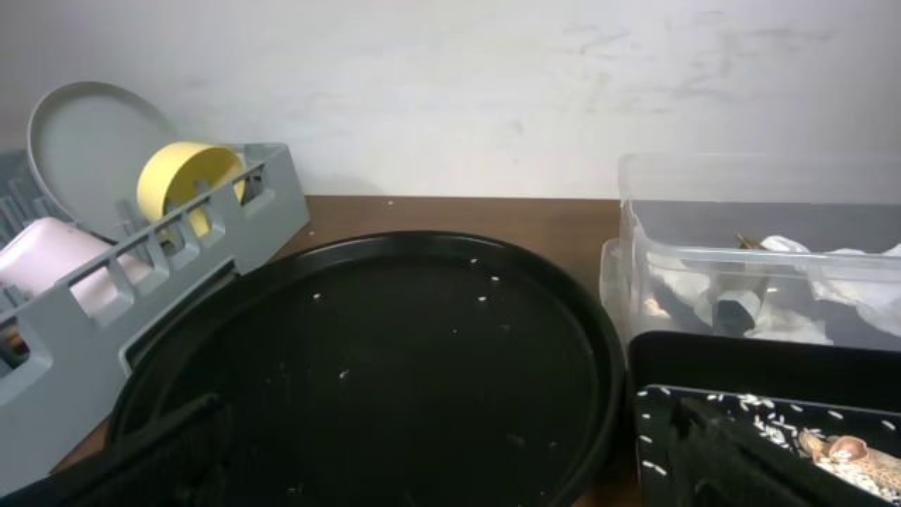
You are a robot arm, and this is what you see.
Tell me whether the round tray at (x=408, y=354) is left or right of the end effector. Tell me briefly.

Left.

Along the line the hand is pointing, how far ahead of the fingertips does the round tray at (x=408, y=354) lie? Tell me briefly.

That'd be 22.2 centimetres.

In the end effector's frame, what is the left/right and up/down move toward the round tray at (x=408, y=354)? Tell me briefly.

Move the gripper 3.1 centimetres left and 15.0 centimetres down.

